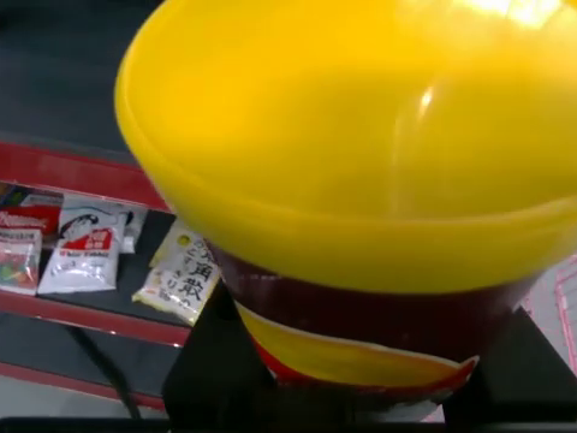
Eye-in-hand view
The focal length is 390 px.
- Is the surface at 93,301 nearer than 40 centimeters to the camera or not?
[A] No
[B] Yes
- A
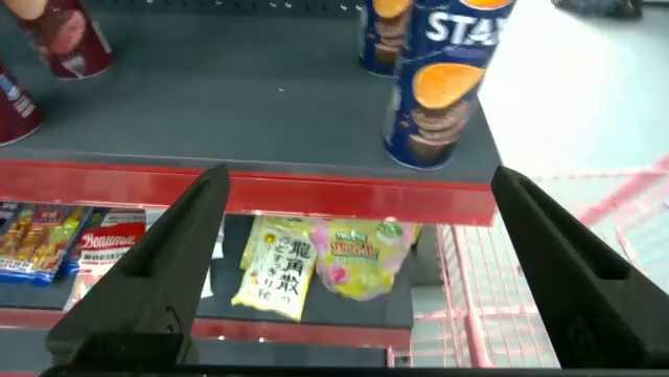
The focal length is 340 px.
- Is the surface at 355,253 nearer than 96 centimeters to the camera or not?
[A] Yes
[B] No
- A
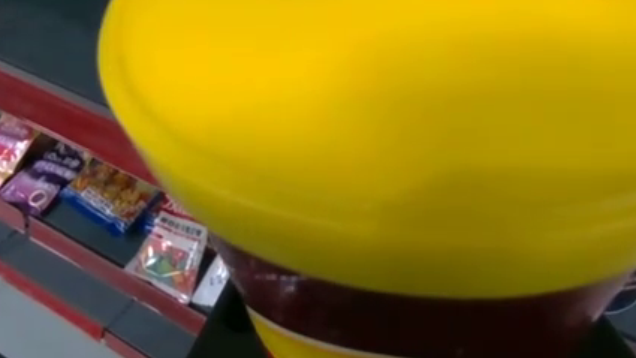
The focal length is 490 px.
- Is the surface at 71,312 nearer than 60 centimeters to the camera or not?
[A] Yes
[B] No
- B
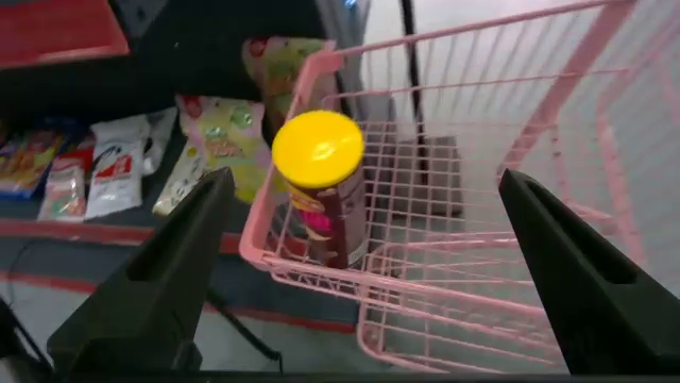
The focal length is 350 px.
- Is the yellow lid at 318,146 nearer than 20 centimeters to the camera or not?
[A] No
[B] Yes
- A
